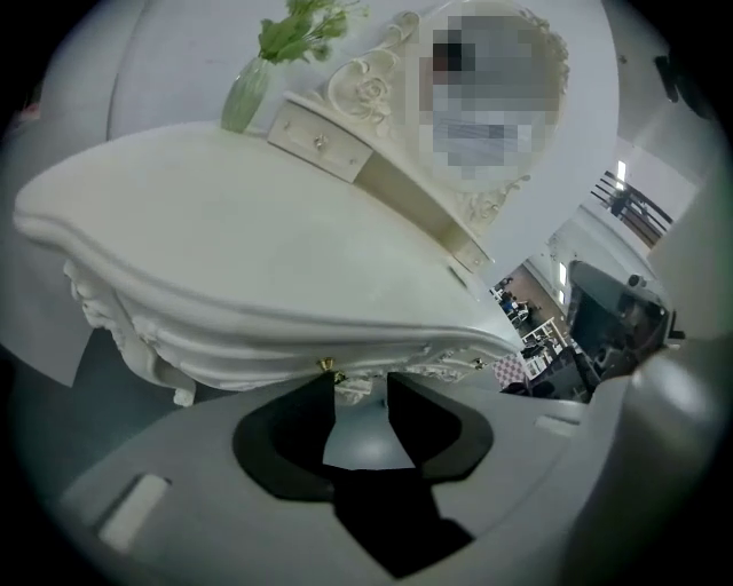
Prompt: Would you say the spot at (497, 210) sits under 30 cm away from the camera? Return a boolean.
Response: false

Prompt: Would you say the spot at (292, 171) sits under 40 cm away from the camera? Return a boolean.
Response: true

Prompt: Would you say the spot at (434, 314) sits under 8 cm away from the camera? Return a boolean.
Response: false

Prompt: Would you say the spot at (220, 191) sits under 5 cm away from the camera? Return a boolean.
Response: false

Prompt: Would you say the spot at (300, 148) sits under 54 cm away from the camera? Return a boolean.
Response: true

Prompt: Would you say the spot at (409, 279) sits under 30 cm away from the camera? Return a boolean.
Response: true

